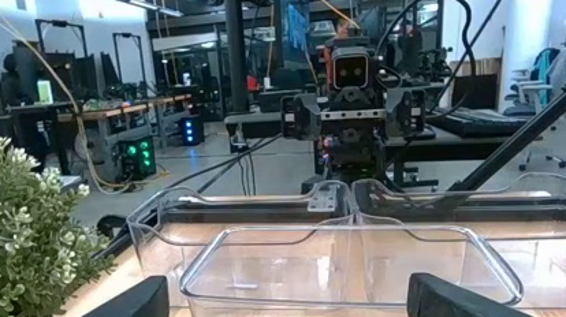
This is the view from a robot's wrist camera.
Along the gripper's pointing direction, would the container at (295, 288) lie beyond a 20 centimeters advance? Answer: yes
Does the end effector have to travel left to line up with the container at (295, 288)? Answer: no
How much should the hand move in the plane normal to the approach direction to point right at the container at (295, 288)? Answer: 4.2 centimeters to the right and 19.0 centimeters down
